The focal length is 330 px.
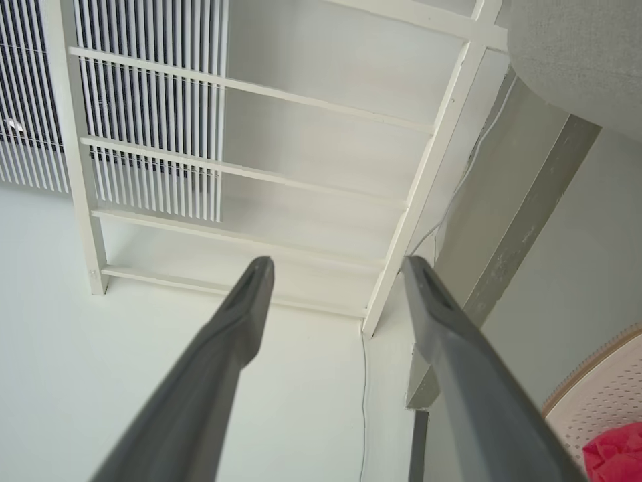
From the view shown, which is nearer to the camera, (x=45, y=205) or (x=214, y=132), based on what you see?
(x=214, y=132)

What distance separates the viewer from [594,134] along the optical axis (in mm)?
564

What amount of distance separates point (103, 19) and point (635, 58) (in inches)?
34.16

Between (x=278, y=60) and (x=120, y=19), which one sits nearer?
(x=120, y=19)

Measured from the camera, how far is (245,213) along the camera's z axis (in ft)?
3.501

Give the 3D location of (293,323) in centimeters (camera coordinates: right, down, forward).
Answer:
(-8.1, 25.6, 101.8)

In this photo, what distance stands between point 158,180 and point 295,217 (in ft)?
1.363

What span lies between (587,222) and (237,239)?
762mm

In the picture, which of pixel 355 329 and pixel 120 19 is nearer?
pixel 120 19

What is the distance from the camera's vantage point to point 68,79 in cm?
68.5

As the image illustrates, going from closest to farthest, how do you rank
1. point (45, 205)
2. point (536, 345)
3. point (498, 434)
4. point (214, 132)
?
1. point (498, 434)
2. point (536, 345)
3. point (214, 132)
4. point (45, 205)

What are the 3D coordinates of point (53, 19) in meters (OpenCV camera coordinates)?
(-0.535, -0.443, 0.628)

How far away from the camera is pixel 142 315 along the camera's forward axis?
96.1 cm

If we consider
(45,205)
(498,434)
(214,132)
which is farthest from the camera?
(45,205)

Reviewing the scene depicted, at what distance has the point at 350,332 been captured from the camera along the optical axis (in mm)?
1035

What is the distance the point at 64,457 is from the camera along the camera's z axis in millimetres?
852

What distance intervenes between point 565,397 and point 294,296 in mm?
711

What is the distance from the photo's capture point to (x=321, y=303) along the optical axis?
1.003 m

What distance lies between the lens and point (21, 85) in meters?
0.837

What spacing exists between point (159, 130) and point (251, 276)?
0.808 meters

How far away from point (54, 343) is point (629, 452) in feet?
4.069

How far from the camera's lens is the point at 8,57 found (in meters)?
0.798

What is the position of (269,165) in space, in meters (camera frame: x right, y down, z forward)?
(-0.156, -0.234, 1.018)
